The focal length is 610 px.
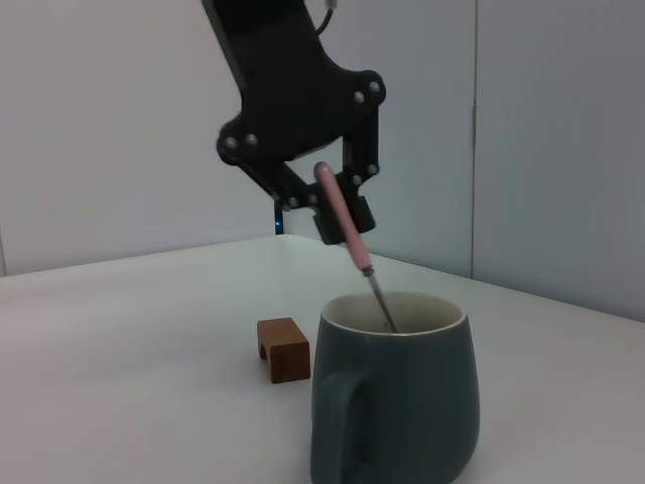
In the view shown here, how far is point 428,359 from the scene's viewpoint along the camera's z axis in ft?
0.972

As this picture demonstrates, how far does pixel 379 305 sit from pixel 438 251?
416 millimetres

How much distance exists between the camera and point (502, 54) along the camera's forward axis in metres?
0.647

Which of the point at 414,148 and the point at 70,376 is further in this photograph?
the point at 414,148

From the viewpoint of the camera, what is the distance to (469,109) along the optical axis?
2.271 feet

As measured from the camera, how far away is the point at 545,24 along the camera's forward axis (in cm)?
60.2

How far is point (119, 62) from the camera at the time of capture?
0.831 meters

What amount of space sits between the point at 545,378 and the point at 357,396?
21.4cm

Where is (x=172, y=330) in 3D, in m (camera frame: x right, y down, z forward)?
(-0.146, 0.081, 0.571)

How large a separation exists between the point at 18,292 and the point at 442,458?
57.8cm

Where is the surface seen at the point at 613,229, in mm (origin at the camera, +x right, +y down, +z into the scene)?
(268, -13, 581)

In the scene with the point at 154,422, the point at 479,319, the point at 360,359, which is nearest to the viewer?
the point at 360,359

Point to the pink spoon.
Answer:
(348,225)

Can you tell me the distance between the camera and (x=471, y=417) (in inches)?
12.43

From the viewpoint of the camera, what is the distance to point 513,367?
1.548 ft

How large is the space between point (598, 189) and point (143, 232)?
609mm

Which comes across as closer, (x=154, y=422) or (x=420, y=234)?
(x=154, y=422)

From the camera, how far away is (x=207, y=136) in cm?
92.0
